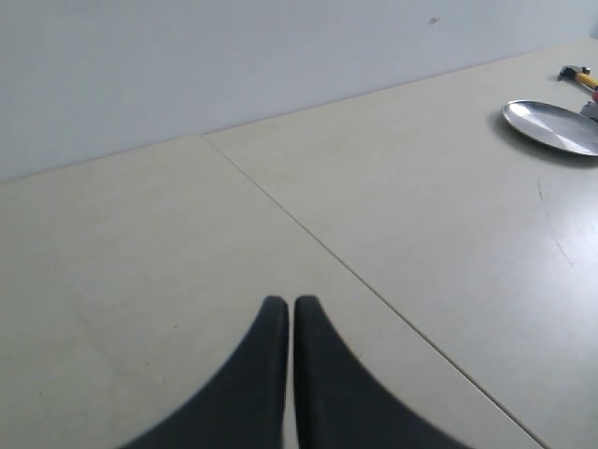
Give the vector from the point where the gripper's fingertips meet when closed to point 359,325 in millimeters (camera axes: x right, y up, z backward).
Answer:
(58, -79, -312)

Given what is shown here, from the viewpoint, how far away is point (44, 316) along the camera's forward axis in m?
0.407

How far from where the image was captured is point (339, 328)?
0.427 metres

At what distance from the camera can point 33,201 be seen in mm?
524

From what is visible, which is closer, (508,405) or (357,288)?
(508,405)

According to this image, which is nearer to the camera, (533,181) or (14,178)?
(14,178)

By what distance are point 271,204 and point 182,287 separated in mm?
163

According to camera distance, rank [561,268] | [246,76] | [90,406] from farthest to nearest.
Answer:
1. [246,76]
2. [561,268]
3. [90,406]

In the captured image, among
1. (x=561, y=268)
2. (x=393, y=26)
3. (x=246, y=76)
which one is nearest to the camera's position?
(x=561, y=268)

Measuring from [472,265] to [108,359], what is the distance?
0.379 metres

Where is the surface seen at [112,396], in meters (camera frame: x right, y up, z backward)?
(-0.143, -0.146, -0.358)

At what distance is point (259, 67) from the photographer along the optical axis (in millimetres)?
674

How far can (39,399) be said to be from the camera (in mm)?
350

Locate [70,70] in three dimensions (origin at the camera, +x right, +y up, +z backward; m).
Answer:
(-0.252, 0.151, -0.515)

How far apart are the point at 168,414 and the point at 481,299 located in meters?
0.317

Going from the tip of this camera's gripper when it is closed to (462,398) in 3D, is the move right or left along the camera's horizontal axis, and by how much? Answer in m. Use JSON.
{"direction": "right", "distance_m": 0.137}

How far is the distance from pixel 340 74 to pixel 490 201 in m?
0.331

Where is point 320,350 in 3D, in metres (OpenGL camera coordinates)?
(0.004, -0.027, -0.089)

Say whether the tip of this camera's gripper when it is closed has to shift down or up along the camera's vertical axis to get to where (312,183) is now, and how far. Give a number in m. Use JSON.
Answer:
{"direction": "up", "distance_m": 0.063}

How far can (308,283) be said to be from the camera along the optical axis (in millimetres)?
468

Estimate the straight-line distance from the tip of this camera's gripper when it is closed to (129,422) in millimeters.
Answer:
287

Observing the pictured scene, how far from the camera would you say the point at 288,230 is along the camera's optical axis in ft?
1.739

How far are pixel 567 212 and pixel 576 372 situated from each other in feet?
0.886

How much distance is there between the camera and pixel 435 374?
1.308ft

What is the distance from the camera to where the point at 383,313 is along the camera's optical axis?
1.463 feet

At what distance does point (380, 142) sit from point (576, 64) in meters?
0.741

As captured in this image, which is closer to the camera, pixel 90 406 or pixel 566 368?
pixel 90 406
